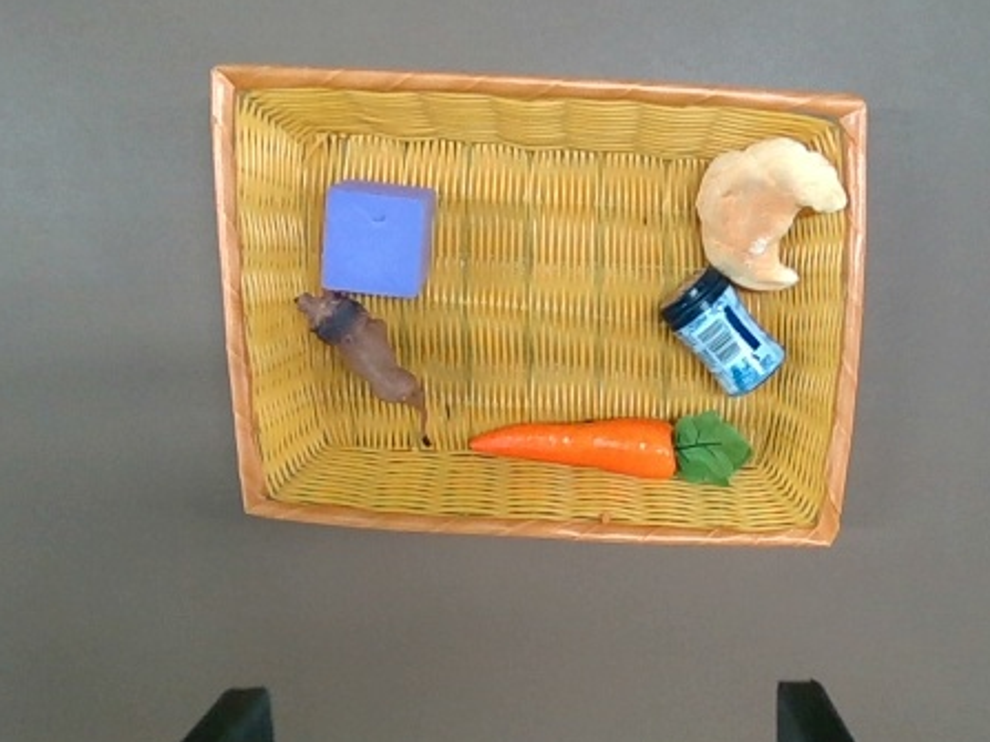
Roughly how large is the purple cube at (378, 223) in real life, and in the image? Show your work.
Physical size ≈ 6.6 cm
Opposite edges: (372, 292), (382, 184)
Apparent size = √((382 - 372)² + (292 - 184)²) = 108 px
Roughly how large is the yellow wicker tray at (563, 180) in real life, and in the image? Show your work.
Physical size ≈ 39.4 cm
Opposite edges: (223, 293), (861, 322)
Apparent size = √((861 - 223)² + (322 - 293)²) = 639 px
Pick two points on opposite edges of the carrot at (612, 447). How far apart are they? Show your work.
Physical size ≈ 19.2 cm
Opposite edges: (470, 447), (749, 447)
Apparent size = 749 - 470 = 279 px
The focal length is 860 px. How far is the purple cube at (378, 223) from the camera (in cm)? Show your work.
Distance from the camera = focal length × physical size / apparent size = 860 × 6.6 / 108 = 52.6 cm
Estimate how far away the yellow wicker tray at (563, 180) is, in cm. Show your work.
Distance from the camera = focal length × physical size / apparent size = 860 × 39.4 / 639 = 53.0 cm
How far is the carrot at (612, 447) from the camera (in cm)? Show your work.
Distance from the camera = focal length × physical size / apparent size = 860 × 19.2 / 279 = 59.2 cm
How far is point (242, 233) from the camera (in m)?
0.523
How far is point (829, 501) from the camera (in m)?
0.559
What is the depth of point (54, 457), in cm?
61.6
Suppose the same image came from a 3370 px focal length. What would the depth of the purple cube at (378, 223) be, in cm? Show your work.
Distance from the camera = focal length × physical size / apparent size = 3370 × 6.6 / 108 = 205.9 cm
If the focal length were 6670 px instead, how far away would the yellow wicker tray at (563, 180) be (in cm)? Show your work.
Distance from the camera = focal length × physical size / apparent size = 6670 × 39.4 / 639 = 411.3 cm
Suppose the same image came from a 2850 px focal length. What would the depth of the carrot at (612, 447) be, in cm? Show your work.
Distance from the camera = focal length × physical size / apparent size = 2850 × 19.2 / 279 = 196.1 cm
